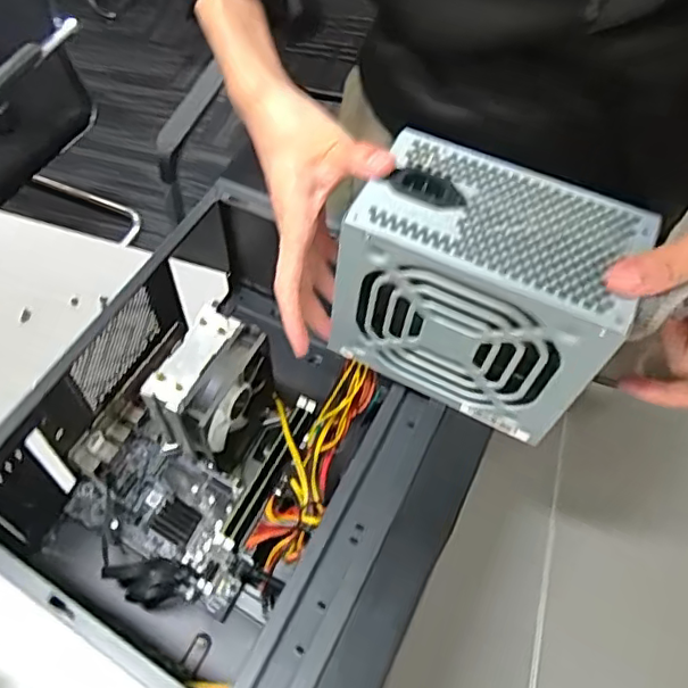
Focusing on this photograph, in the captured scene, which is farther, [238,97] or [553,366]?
[238,97]

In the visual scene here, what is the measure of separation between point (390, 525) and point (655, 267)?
209mm

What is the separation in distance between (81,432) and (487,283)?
379mm

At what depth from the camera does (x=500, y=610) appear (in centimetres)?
55.3

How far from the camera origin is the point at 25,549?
0.544m

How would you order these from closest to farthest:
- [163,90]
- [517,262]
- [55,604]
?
[517,262] → [55,604] → [163,90]

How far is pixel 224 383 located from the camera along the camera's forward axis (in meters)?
0.480

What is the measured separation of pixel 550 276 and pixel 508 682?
1.125 feet

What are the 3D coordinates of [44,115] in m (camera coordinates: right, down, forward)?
(-0.700, -0.534, 1.371)

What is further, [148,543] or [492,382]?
[148,543]

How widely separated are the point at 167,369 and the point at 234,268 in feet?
0.692

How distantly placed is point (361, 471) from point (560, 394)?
0.439ft

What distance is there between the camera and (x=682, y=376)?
0.363 metres

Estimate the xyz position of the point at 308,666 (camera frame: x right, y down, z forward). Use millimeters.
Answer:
(-21, 174, 371)

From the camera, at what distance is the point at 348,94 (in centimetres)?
56.5

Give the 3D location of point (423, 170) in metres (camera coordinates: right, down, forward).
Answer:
(0.046, -0.102, 0.369)

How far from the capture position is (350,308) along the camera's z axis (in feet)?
1.358

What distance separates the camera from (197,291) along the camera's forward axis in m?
0.674

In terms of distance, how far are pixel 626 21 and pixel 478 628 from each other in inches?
17.44

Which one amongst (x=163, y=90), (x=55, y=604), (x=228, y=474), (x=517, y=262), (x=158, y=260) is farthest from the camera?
(x=163, y=90)

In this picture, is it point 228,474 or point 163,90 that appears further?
point 163,90

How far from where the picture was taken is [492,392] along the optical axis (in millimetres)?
418

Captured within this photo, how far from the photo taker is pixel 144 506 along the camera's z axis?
56.4cm
